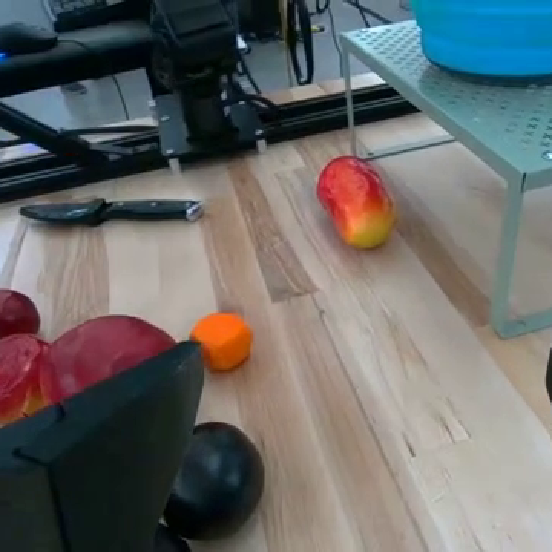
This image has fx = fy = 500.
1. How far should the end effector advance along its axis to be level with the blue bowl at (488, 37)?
I'd say 0.261 m.
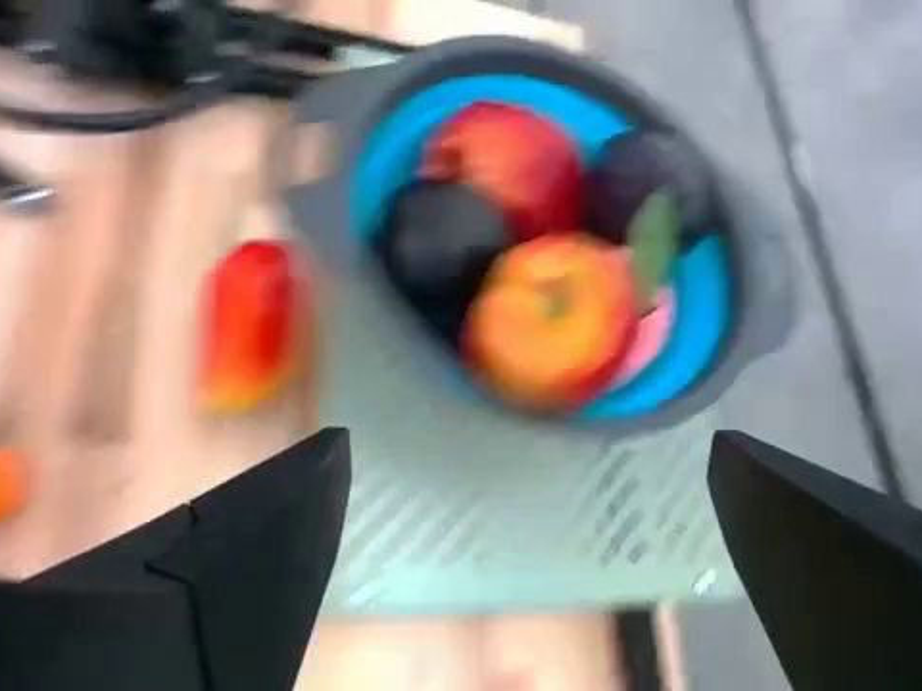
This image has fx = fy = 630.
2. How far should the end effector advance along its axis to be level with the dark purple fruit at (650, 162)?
I'd say 0.196 m.
